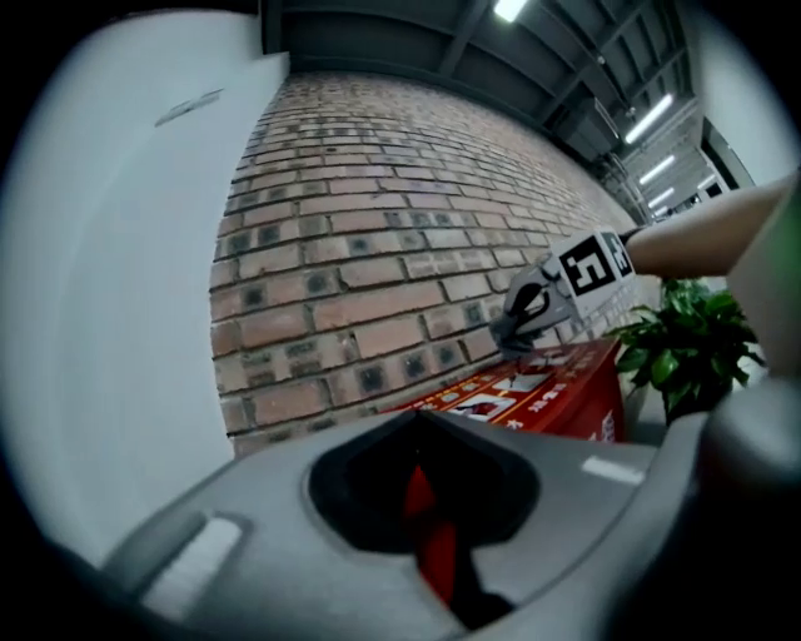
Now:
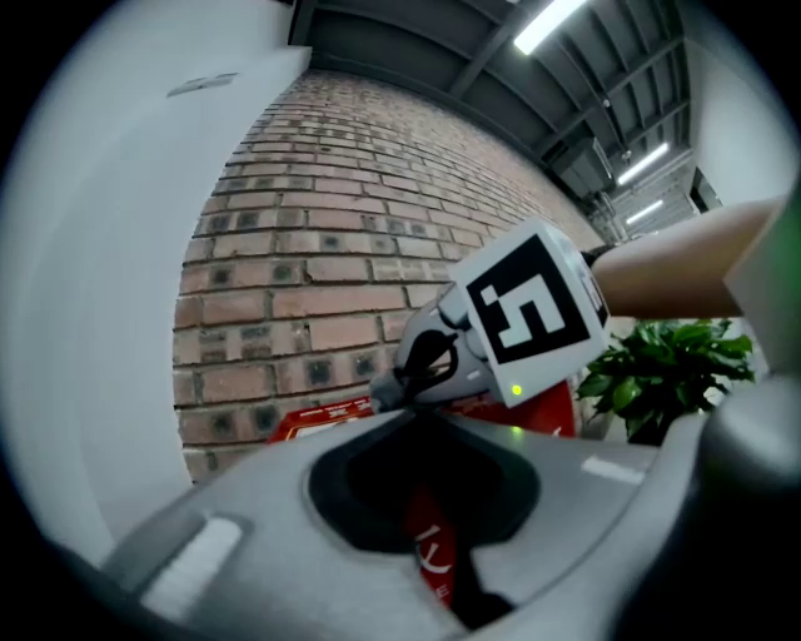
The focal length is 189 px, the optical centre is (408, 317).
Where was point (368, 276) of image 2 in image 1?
[403, 274]
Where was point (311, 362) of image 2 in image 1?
[362, 370]
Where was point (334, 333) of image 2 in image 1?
[380, 338]
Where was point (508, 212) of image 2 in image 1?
[525, 187]
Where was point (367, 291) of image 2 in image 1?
[405, 290]
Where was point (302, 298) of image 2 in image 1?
[342, 307]
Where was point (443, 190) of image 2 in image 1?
[458, 174]
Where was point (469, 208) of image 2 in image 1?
[487, 189]
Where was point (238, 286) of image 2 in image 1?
[274, 304]
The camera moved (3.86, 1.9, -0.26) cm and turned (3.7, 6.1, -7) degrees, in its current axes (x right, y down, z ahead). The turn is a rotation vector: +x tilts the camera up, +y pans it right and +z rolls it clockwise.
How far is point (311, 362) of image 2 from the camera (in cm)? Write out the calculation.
Same point in image 1: (362, 370)
Lens distortion: too large to triangulate
Depth ≈ 26.7 cm
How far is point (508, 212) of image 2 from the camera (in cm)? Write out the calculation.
Same point in image 1: (525, 187)
Lens distortion: too large to triangulate
Depth ≈ 72.4 cm
